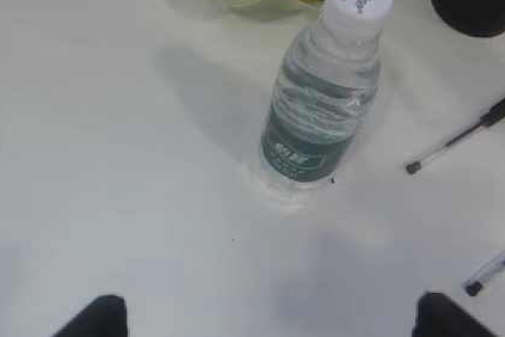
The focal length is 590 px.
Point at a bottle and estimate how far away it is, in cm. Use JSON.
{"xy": [325, 90], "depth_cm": 32.2}
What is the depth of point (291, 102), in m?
0.340
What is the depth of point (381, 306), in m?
0.402
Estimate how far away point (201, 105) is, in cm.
44.7
